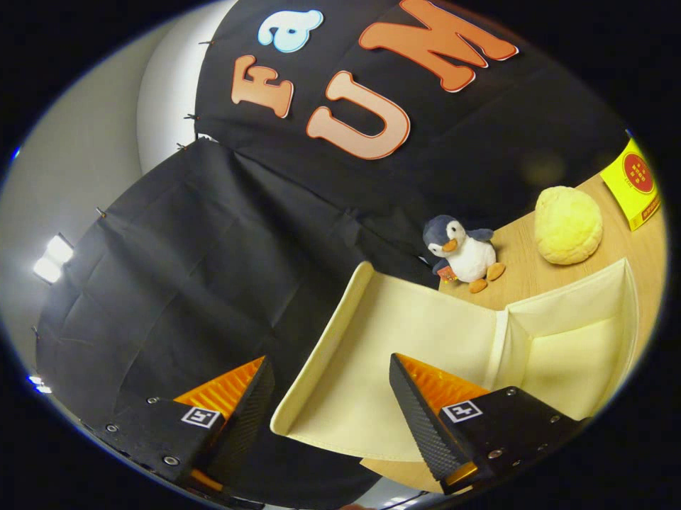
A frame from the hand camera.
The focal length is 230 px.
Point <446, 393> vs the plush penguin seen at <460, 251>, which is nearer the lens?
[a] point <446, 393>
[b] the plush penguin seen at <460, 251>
a

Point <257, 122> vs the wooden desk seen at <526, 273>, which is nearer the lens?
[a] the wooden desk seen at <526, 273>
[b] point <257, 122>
a

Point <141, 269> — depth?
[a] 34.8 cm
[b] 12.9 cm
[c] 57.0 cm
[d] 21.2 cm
c

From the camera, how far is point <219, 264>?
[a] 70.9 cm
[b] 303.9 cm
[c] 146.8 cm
a

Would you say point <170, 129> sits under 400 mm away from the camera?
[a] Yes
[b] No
b

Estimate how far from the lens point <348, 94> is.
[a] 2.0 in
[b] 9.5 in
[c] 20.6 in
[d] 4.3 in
c

